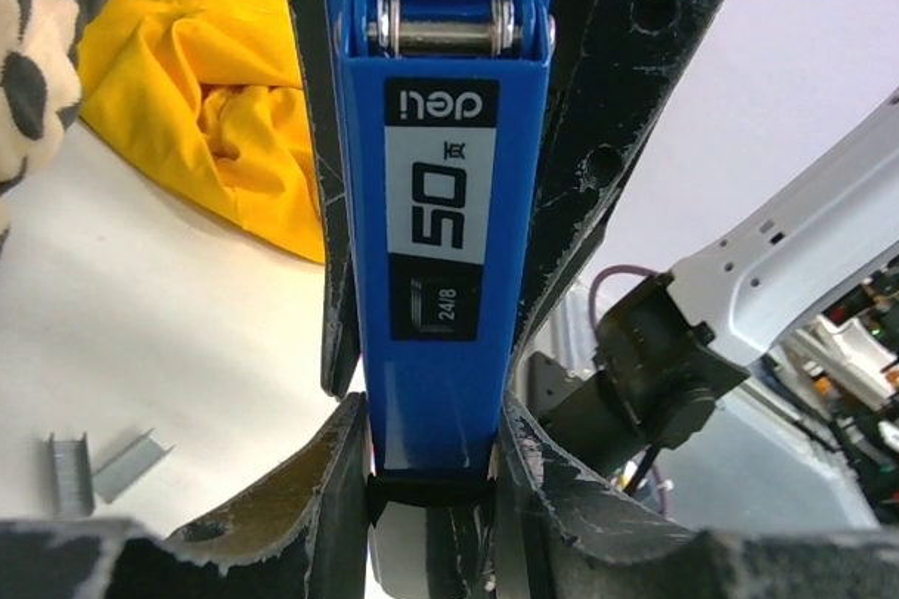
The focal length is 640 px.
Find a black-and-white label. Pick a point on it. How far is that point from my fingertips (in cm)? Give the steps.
Where the fingertips would meet: pixel (432, 403), depth ≈ 14.9 cm
Black-and-white label: pixel (437, 108), depth ≈ 7.9 cm
Forward = object depth − fingertip depth = 7.9 − 14.9 = -7.0 cm
Right of the fingertips ≈ 0.1 cm
Down from the fingertips ≈ -4.5 cm
Straight-line distance = √(forward² + right² + down²) = √((-7.0)² + 0.1² + (-4.5)²) = 8.3 cm
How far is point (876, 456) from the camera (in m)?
2.788
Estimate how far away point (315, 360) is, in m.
0.389
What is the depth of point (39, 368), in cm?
27.9
